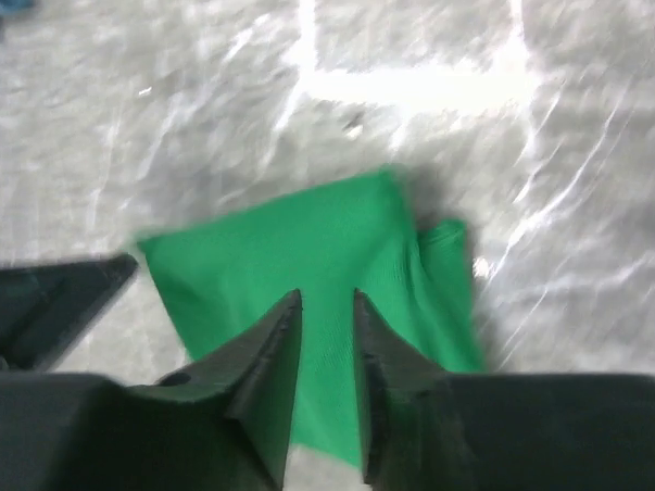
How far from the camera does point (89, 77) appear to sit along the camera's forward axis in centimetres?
34.8

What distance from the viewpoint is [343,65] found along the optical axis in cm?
23.3

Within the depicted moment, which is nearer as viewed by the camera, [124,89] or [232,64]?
[232,64]

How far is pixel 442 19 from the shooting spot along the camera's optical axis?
7.90 inches

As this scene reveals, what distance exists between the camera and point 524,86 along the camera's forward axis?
0.624ft

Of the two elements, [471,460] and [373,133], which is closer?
[471,460]

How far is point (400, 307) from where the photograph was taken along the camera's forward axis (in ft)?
0.703

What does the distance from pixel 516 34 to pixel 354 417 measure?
223mm

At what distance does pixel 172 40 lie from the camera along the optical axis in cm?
29.2

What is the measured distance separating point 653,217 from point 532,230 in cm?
4.9

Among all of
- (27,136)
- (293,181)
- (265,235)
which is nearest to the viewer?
(265,235)

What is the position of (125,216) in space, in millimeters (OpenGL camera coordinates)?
(-174, 25, -373)

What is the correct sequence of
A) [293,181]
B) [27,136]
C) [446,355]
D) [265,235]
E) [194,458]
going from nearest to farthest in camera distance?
[194,458] < [446,355] < [265,235] < [293,181] < [27,136]

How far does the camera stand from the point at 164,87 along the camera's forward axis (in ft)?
1.009

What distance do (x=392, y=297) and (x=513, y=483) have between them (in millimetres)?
189

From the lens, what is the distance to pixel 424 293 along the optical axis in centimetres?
21.2

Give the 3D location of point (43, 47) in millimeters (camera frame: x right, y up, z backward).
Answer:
(-241, 169, -368)

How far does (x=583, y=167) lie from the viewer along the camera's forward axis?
18.6 centimetres

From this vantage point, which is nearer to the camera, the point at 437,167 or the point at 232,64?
the point at 437,167

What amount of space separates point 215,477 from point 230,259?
0.666 ft

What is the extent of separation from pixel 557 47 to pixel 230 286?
211 millimetres

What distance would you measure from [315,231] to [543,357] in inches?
5.39

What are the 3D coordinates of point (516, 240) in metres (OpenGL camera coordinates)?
(0.095, 0.002, -0.210)
